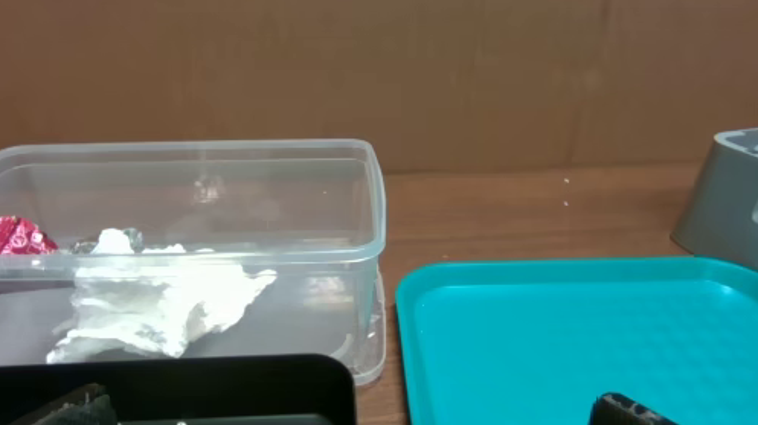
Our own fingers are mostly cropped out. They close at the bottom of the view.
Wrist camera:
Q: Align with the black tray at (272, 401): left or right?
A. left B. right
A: A
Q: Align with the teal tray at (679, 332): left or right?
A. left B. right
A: B
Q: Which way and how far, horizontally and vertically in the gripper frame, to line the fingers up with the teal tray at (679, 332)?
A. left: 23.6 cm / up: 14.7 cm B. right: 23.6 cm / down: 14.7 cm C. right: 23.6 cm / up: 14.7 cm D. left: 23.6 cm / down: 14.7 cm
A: B
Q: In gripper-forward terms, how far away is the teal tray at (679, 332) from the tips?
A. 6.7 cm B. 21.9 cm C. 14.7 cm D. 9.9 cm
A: B
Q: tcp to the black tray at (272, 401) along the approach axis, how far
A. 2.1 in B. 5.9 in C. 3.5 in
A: B
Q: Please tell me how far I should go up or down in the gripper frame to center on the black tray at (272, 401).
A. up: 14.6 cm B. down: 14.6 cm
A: B
